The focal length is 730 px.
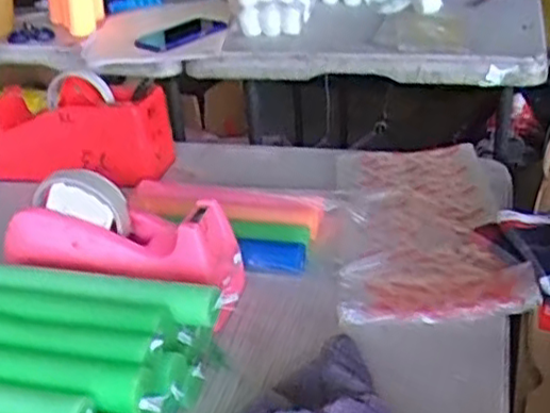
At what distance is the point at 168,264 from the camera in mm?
563

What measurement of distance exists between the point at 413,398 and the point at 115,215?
0.266m

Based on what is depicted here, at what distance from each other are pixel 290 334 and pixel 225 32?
754 millimetres

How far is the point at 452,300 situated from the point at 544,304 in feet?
0.233

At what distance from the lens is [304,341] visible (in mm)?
558

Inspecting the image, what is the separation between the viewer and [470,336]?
550 mm

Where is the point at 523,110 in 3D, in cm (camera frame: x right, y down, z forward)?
(45.4, -17.6, 132.4)

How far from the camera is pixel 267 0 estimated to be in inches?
46.38

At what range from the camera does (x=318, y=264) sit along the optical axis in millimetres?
627

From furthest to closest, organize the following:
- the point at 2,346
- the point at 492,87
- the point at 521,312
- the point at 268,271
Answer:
1. the point at 492,87
2. the point at 268,271
3. the point at 521,312
4. the point at 2,346

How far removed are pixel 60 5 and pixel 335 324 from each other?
99.4 cm

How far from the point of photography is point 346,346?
0.507m

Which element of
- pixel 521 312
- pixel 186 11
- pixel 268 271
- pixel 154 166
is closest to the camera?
pixel 521 312

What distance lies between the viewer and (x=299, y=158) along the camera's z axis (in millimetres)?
825

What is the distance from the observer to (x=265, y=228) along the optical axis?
665mm

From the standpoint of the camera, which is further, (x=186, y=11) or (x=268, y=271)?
(x=186, y=11)

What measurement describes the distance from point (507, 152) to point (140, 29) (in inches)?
30.62

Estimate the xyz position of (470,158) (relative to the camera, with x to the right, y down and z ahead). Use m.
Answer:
(0.212, -0.052, 0.787)

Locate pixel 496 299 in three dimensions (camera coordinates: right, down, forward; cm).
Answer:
(17.2, 7.3, 56.6)

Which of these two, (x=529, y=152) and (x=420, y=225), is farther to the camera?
(x=529, y=152)

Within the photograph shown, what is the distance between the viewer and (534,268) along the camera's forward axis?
562 millimetres

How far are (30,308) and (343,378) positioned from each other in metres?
0.220

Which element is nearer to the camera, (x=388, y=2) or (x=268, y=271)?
(x=268, y=271)
